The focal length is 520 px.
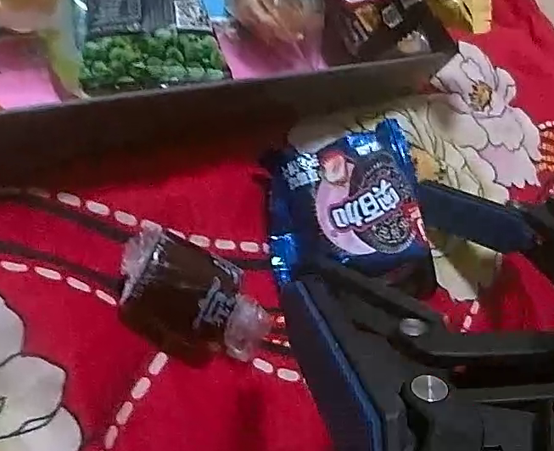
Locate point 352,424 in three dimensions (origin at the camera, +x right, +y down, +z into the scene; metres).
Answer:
(0.015, 0.035, 0.088)

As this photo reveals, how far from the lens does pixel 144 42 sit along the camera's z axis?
0.161 metres

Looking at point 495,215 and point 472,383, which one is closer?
point 472,383

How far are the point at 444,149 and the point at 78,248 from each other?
0.188 metres

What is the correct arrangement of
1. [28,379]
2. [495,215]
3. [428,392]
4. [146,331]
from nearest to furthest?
[428,392] → [28,379] → [146,331] → [495,215]

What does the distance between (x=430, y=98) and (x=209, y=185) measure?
156 millimetres

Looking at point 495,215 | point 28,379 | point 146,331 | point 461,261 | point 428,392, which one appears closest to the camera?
point 428,392

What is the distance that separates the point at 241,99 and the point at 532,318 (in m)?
0.185

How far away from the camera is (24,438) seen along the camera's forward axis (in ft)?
0.378

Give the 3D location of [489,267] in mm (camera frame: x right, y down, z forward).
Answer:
(103, 22, 237)

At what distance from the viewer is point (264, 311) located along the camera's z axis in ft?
0.509

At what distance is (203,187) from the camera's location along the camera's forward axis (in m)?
0.177

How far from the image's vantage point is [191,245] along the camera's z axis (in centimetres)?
14.6

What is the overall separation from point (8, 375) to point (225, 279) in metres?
0.064

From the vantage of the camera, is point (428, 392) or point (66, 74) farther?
point (66, 74)

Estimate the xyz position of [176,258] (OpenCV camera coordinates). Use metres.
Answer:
(-0.027, 0.009, 0.141)

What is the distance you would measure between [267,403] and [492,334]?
0.069m

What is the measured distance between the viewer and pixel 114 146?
0.511ft

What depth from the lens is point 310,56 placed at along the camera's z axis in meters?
0.214

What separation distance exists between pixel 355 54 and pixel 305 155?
0.225ft

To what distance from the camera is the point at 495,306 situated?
0.755 feet

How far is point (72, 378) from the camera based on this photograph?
12.9 cm

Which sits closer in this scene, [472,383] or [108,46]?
[472,383]
